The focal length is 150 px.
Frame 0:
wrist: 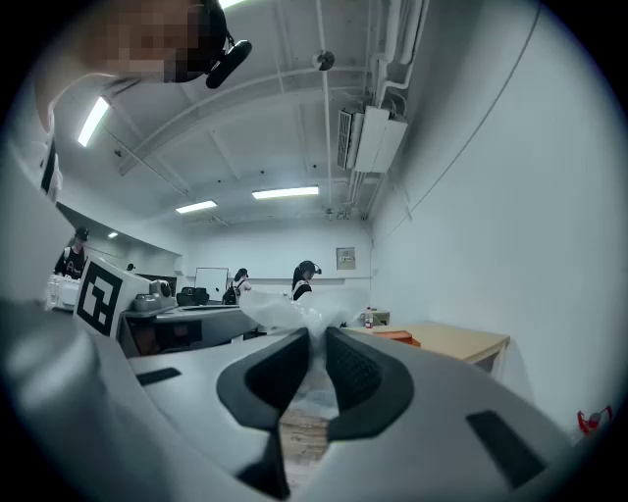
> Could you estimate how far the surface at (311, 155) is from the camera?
The camera is 2.39 m from the surface at (311, 155).
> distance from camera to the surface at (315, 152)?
Estimated at 2.34 m.
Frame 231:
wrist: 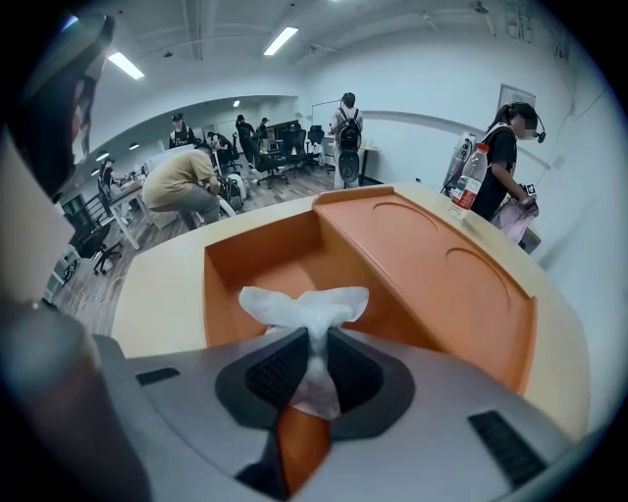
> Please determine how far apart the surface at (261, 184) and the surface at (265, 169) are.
Straight line: 0.39 m.
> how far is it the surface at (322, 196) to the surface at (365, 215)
Approximately 0.06 m.
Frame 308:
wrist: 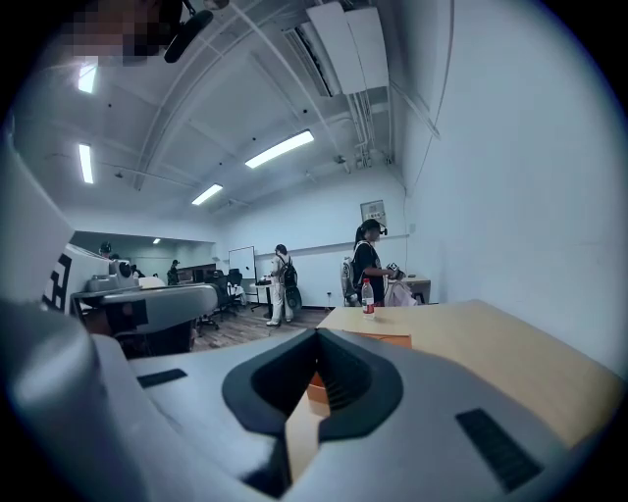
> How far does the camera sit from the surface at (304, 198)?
I'd say 3.43 m.
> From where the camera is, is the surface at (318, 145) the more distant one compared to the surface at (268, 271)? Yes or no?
no
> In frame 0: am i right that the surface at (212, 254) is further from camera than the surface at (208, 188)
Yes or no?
yes
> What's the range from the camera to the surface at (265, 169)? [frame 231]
The depth is 2.48 m.
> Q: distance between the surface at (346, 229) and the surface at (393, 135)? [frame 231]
Straight line: 3.29 m.
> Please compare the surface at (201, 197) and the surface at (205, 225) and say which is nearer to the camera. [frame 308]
Closer: the surface at (201, 197)
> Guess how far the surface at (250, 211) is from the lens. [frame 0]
The surface at (250, 211) sits about 3.66 m away.
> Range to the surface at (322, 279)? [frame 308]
Looks like 3.40 m.
